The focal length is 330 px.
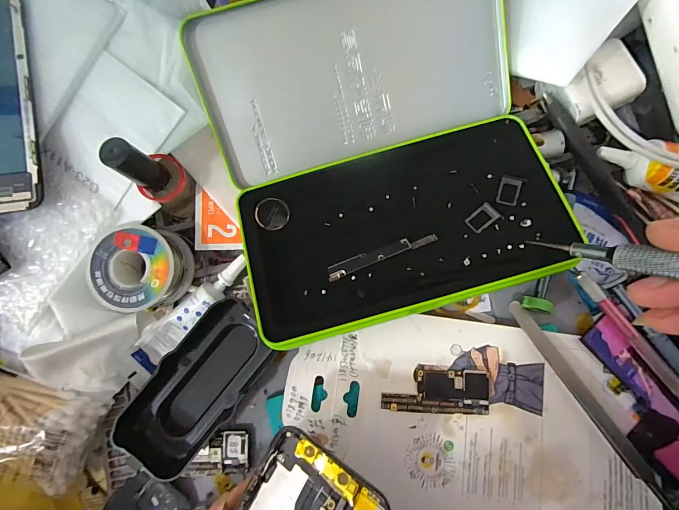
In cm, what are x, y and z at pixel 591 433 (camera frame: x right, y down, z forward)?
(15.9, 11.2, 20.9)

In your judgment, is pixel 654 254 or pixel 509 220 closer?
pixel 654 254

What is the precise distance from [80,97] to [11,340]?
16.1cm

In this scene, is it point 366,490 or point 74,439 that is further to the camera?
point 74,439

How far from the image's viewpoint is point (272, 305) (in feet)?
0.620

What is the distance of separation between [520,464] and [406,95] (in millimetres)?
244

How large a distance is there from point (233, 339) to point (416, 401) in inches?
5.11

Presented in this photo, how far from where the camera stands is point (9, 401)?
0.202 meters

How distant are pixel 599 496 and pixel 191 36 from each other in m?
0.370

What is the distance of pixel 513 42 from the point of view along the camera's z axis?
0.706 ft

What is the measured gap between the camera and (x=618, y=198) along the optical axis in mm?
218

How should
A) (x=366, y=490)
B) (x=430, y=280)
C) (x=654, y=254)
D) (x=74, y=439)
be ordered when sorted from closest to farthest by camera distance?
(x=654, y=254), (x=366, y=490), (x=430, y=280), (x=74, y=439)

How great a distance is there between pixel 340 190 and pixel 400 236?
0.049 m

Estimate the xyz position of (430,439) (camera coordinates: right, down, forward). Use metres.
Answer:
(0.057, 0.116, 0.210)

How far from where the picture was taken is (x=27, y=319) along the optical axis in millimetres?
207

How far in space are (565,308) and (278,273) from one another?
194mm

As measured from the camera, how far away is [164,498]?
0.216 m

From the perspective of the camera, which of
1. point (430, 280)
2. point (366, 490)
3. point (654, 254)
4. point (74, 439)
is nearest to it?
point (654, 254)

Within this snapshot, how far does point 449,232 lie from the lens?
20.1 cm

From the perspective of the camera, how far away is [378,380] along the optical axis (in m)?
0.217

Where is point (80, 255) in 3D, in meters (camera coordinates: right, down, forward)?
(-0.160, 0.001, 0.206)

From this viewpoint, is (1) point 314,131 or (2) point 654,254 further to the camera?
(1) point 314,131

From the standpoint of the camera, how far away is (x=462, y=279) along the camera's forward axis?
19.1 centimetres
